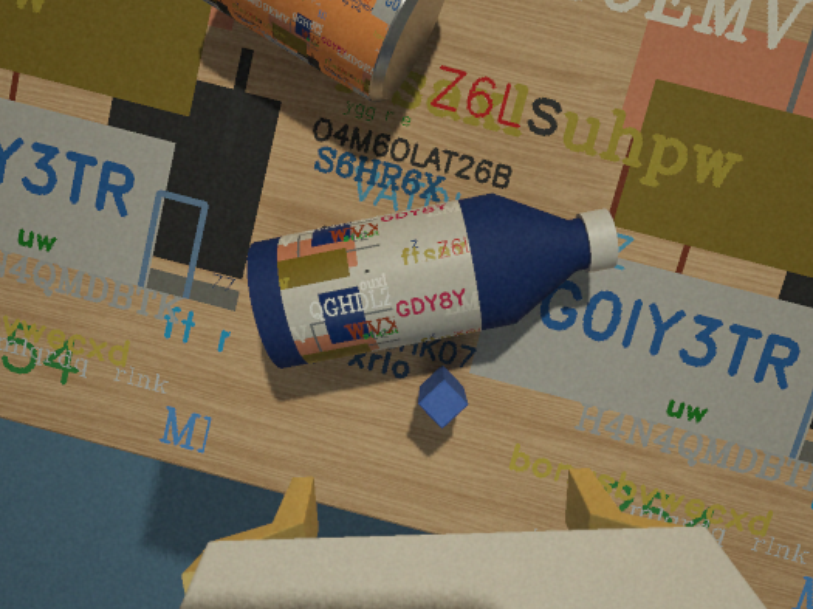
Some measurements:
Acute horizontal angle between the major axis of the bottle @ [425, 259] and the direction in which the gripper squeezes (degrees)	9°
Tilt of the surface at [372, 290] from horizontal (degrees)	4°
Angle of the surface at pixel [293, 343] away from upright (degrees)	53°
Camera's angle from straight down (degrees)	4°
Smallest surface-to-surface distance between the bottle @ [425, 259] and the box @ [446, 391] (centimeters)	1.9 centimeters
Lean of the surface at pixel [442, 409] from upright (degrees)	90°
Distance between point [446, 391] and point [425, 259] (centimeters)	6.7 centimeters
